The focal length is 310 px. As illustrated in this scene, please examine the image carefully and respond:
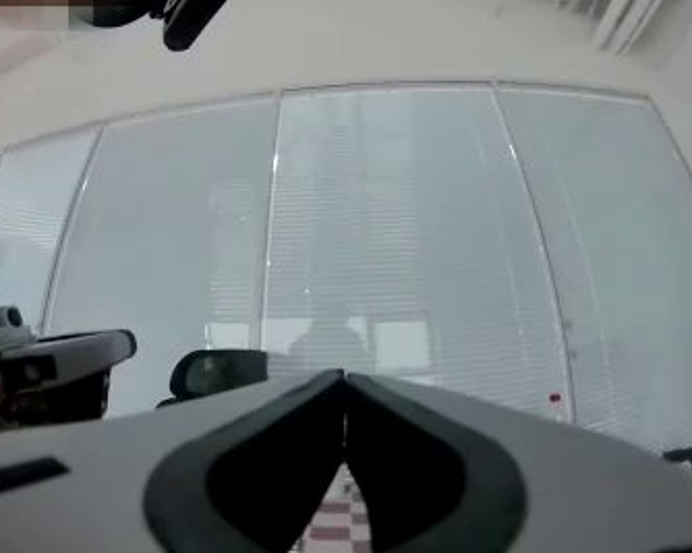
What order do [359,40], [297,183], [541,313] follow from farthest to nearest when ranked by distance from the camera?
[359,40]
[297,183]
[541,313]

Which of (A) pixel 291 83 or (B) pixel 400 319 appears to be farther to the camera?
(A) pixel 291 83

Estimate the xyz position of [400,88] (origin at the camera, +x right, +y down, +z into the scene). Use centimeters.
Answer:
(26.8, -91.3, 133.5)

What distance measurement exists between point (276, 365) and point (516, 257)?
964 millimetres

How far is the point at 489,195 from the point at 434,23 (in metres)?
1.182

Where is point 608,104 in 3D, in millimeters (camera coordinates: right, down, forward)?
(1444, -883, 1230)

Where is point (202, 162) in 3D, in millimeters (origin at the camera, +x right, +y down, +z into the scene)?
(-662, -502, 1292)

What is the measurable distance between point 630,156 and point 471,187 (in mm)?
932

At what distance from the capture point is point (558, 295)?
1055 mm

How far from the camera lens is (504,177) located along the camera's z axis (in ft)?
3.889

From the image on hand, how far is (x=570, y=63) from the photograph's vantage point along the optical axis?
130.7cm

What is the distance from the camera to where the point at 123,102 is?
144.5 cm

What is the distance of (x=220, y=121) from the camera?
134.7cm

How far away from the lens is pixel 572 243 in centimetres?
109.1

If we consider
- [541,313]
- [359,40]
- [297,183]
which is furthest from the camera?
[359,40]

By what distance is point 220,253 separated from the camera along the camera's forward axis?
118.1 cm

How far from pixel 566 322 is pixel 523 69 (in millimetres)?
1322

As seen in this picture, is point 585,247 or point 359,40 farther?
point 359,40

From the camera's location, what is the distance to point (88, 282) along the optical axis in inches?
46.71

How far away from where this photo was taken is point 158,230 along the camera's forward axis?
1.223 m

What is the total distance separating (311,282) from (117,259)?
874 mm

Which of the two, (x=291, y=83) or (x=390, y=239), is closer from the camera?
(x=390, y=239)

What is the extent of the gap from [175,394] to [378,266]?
0.810 m
